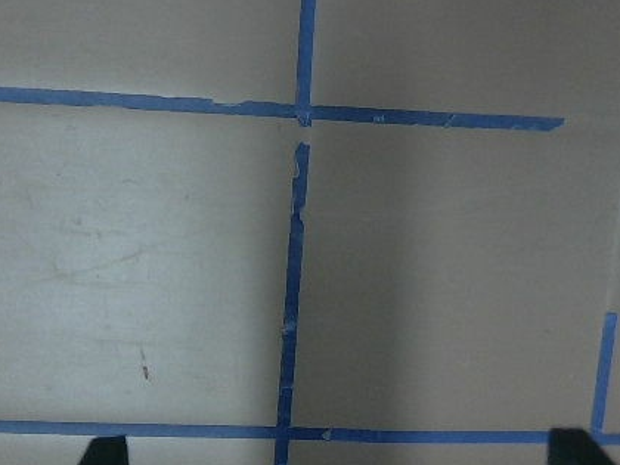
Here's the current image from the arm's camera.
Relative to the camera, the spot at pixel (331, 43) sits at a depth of 46 centimeters.
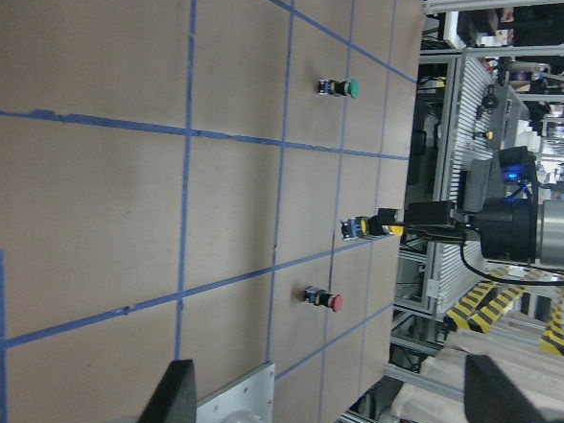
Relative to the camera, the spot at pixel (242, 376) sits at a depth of 83 centimeters.
